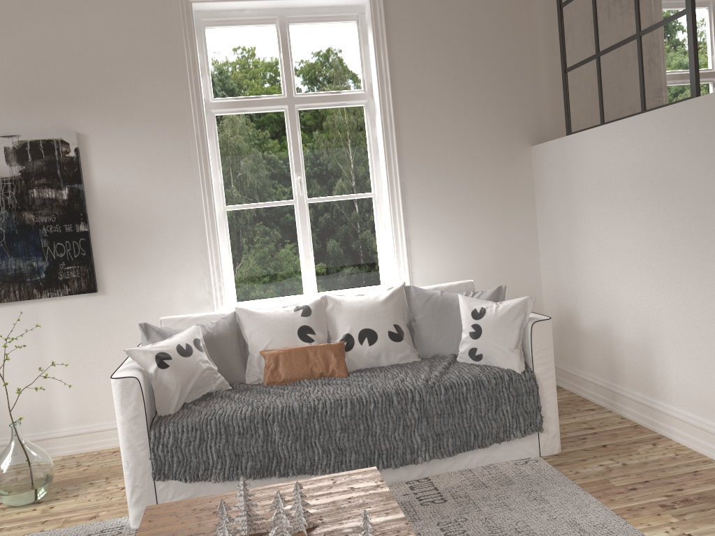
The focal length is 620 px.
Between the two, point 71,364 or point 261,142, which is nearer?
point 71,364

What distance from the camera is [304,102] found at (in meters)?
3.88

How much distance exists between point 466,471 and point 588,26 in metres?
2.48

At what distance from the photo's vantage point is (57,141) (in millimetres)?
3428

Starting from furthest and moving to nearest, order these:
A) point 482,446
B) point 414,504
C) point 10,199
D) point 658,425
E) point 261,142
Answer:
point 261,142
point 10,199
point 658,425
point 482,446
point 414,504

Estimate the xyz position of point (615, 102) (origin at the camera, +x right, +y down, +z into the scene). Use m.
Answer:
(1.37, -0.88, 3.28)

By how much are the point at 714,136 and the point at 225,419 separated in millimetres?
2294

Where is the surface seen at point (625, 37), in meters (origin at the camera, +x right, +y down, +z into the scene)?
(1.36, -1.17, 3.14)

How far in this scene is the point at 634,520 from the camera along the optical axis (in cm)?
222

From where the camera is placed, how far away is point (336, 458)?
264 cm

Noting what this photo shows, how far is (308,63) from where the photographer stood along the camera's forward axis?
390cm

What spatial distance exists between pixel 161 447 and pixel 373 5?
2.80 metres

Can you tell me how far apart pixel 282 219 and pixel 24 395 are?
1793mm

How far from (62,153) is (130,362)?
1.41 metres

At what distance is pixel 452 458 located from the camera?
9.13ft

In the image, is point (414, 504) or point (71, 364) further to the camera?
point (71, 364)

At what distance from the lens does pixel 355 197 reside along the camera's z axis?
13.1ft

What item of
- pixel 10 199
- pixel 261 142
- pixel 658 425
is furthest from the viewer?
pixel 261 142

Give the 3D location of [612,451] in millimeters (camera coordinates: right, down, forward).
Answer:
(1168, 842, 2835)

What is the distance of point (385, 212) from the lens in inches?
156

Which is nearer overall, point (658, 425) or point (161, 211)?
point (658, 425)

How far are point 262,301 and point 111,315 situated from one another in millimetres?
892

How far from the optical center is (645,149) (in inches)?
114
